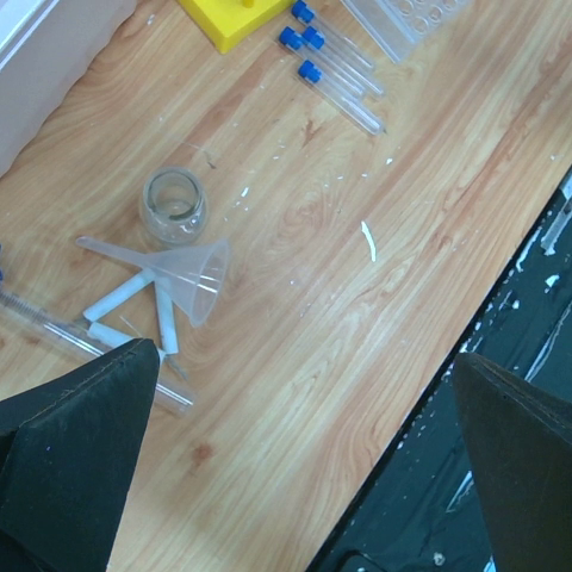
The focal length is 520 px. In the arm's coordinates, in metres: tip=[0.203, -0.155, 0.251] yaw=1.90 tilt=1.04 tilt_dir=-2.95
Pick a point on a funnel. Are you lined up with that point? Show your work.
Funnel: at (188, 267)
Going straight down, the gripper lands at: (233, 363)
Offset right in the picture ≈ -0.036 m
Offset up in the picture ≈ 0.063 m
Picture right, in the arm's axes = (cos(yaw), sin(yaw)) = (cos(1.90), sin(1.90)) = (-0.323, 0.946)
Picture up, in the arm's axes = (-sin(yaw), cos(yaw)) = (-0.946, -0.323)
Move = offset right × picture right + offset up × picture up = -0.036 × (-0.323, 0.946) + 0.063 × (-0.946, -0.323) = (-0.048, -0.054) m
Target = tip + move = (0.203, -0.155) + (-0.048, -0.054) = (0.155, -0.209) m
Distance to move = √((-0.048)² + (-0.054)²) = 0.072 m
Lined up (within 0.02 m)? 0.072 ≥ 0.02, so no
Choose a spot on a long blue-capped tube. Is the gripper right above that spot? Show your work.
Long blue-capped tube: at (346, 101)
Going straight down, the gripper lands at: (233, 363)
Offset right in the picture ≈ 0.084 m
Offset up in the picture ≈ 0.215 m
Picture right, in the arm's axes = (cos(yaw), sin(yaw)) = (cos(1.90), sin(1.90)) = (-0.323, 0.946)
Picture up, in the arm's axes = (-sin(yaw), cos(yaw)) = (-0.946, -0.323)
Move = offset right × picture right + offset up × picture up = 0.084 × (-0.323, 0.946) + 0.215 × (-0.946, -0.323) = (-0.231, 0.010) m
Target = tip + move = (0.203, -0.155) + (-0.231, 0.010) = (-0.028, -0.145) m
Distance to move = √((-0.231)² + 0.010²) = 0.231 m
Lined up (within 0.02 m)? 0.231 ≥ 0.02, so no
